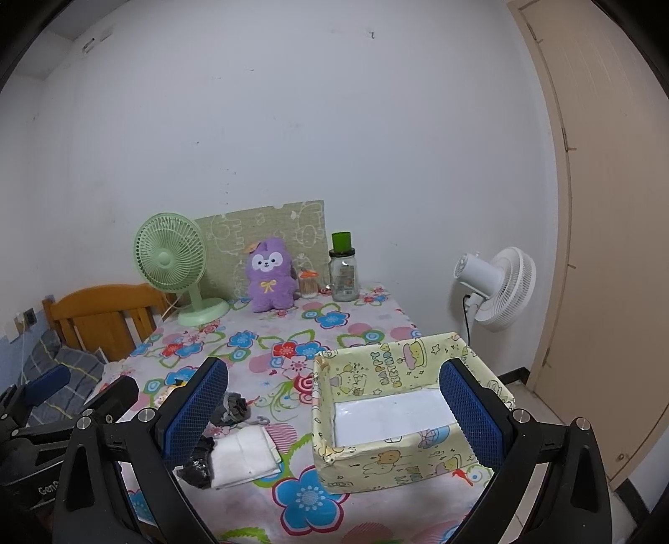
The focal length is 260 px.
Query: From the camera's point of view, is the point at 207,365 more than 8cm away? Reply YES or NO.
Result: YES.
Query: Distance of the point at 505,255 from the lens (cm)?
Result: Maybe 71.7cm.
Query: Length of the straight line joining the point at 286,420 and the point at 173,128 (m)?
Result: My estimate is 0.923m.
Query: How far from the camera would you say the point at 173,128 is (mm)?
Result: 631mm, roughly.
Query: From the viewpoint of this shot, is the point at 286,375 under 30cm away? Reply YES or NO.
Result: NO.
